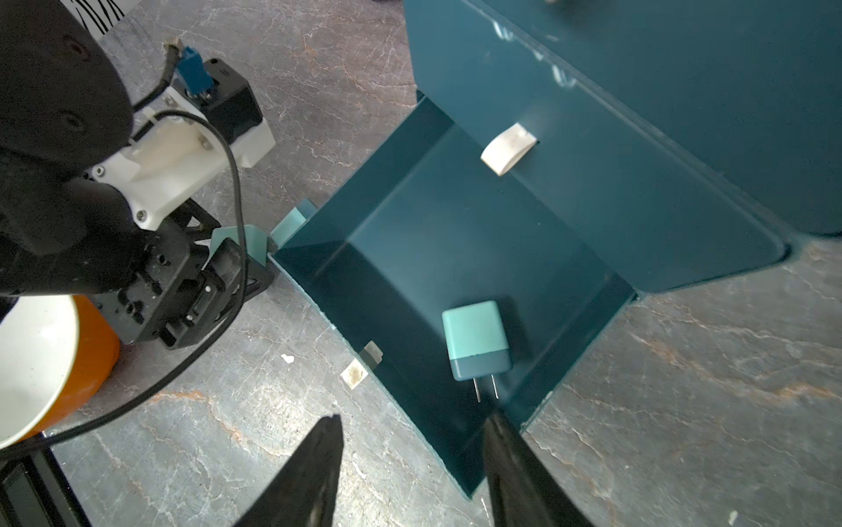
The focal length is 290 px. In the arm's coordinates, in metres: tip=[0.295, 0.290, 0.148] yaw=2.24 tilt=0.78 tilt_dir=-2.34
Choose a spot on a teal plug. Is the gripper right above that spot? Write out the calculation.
Teal plug: at (475, 335)
Where the gripper would land: (437, 392)
Offset right in the image ≈ 0.028 m
Offset up in the image ≈ 0.037 m
Image right, in the arm's axes = (cos(yaw), sin(yaw)) = (cos(2.24), sin(2.24)) = (-0.620, 0.784)
Image up, in the arm's axes = (-sin(yaw), cos(yaw)) = (-0.784, -0.620)
Move = offset right × image right + offset up × image up = 0.028 × (-0.620, 0.784) + 0.037 × (-0.784, -0.620) = (-0.046, -0.001) m
Target = tip + move = (0.295, 0.290) + (-0.046, -0.001) = (0.249, 0.289) m
Length of the move = √((-0.046)² + (-0.001)²) = 0.046 m
Lined up (within 0.02 m)? 0.046 ≥ 0.02, so no
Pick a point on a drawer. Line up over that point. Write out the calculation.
Drawer: at (671, 231)
Where the gripper would land: (437, 392)
Offset right in the image ≈ 0.099 m
Offset up in the image ≈ 0.066 m
Image right, in the arm's axes = (cos(yaw), sin(yaw)) = (cos(2.24), sin(2.24)) = (-0.620, 0.784)
Image up, in the arm's axes = (-sin(yaw), cos(yaw)) = (-0.784, -0.620)
Move = offset right × image right + offset up × image up = 0.099 × (-0.620, 0.784) + 0.066 × (-0.784, -0.620) = (-0.113, 0.037) m
Target = tip + move = (0.295, 0.290) + (-0.113, 0.037) = (0.182, 0.327) m
Length of the move = √((-0.113)² + 0.037²) = 0.119 m
Lined up already (within 0.02 m)? 0.119 ≥ 0.02, so no
